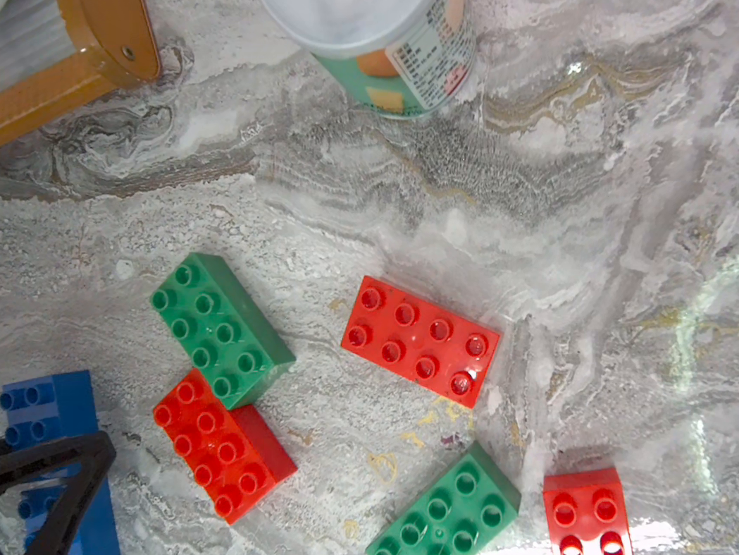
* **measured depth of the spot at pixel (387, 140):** 9.1in.
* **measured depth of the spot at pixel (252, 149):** 10.1in.
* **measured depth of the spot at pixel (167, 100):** 10.9in.
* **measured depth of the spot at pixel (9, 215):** 12.2in.
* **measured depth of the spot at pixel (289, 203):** 9.8in.
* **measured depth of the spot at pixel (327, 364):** 9.3in.
